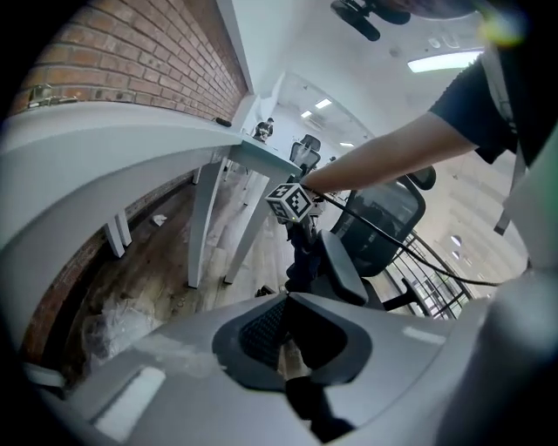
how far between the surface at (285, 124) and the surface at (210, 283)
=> roughly 5.699 m
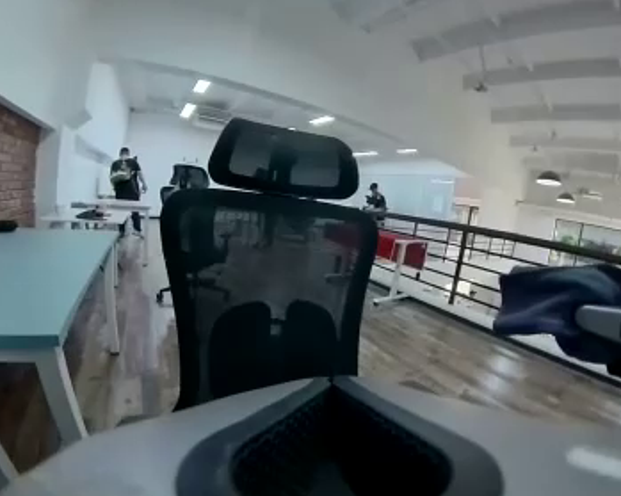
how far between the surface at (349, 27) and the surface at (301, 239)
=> roughly 3.570 m
